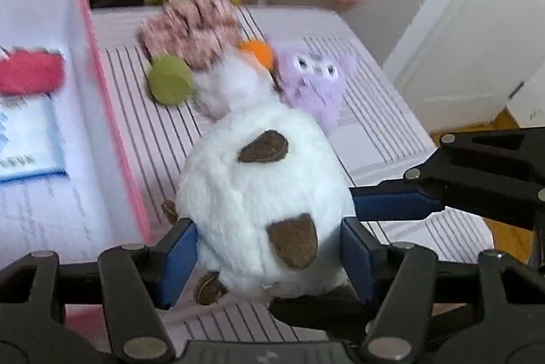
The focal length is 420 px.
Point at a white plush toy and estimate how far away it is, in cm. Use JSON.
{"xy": [253, 198], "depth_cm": 14.8}
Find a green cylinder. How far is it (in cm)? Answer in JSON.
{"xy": [170, 81], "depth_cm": 35.6}
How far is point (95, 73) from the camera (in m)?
0.24
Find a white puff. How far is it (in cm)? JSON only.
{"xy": [228, 87], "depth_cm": 34.7}
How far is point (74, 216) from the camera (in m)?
0.28
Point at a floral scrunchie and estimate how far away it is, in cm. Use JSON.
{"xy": [193, 30], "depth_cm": 39.5}
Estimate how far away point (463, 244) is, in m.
0.39
